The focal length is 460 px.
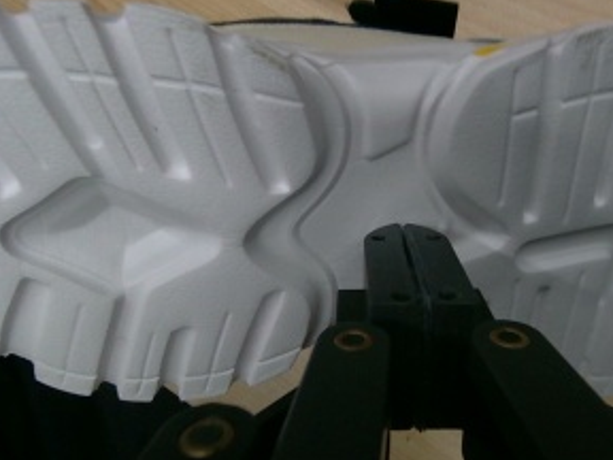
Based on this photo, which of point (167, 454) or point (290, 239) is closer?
point (167, 454)

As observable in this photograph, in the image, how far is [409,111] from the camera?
0.088 metres

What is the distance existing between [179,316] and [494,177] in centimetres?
8.3

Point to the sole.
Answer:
[360,175]

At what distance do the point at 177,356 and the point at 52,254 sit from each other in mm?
40

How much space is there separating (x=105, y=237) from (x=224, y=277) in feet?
0.097

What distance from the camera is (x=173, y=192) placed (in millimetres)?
90

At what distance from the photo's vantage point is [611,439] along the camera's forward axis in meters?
0.046

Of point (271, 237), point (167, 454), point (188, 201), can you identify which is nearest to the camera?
point (167, 454)

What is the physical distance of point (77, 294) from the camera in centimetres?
11.9

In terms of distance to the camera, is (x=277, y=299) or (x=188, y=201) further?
(x=277, y=299)

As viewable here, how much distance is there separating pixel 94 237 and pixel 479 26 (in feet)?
0.524

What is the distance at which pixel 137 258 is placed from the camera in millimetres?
119

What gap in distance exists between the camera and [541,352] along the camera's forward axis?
61 mm

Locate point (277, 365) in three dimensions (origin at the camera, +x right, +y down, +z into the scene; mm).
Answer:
(-7, 34, 117)

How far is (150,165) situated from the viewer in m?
0.087

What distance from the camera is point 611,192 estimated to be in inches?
3.54

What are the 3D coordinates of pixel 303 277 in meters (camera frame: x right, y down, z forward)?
(0.000, 0.012, 0.119)
